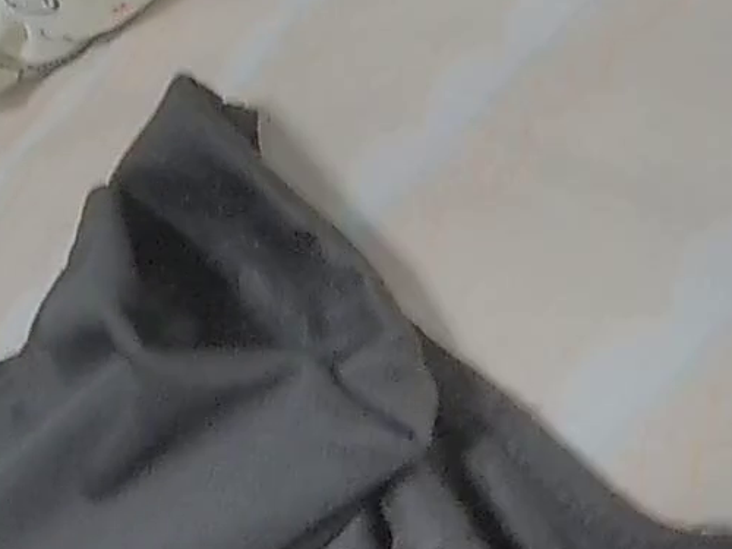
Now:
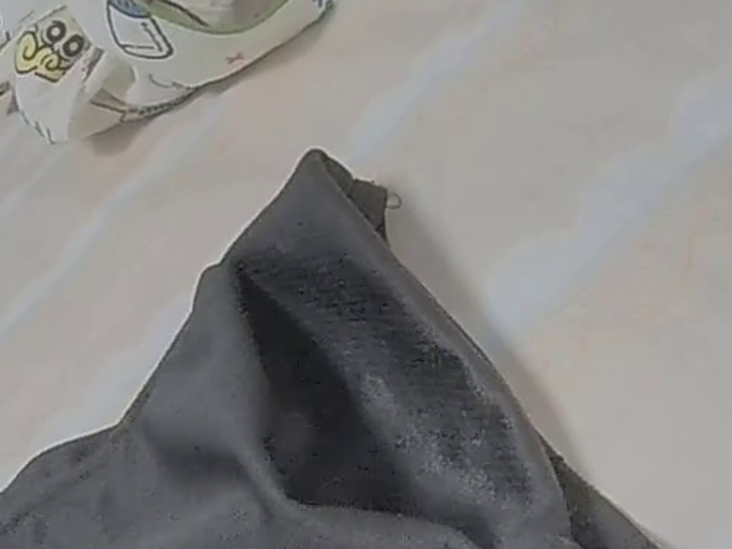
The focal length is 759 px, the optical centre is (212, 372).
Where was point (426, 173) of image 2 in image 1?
[293, 91]
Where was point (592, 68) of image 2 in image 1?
out of view
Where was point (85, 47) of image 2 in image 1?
out of view
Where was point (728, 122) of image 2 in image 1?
[559, 16]
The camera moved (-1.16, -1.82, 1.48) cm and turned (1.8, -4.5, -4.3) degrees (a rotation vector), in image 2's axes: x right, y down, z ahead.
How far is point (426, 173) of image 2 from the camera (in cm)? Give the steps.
Same point in image 1: (293, 91)
Lens distortion: too large to triangulate
Depth ≈ 19.4 cm
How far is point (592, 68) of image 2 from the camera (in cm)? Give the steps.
Same point in image 1: out of view, so can't triangulate
Depth ≈ 17.2 cm
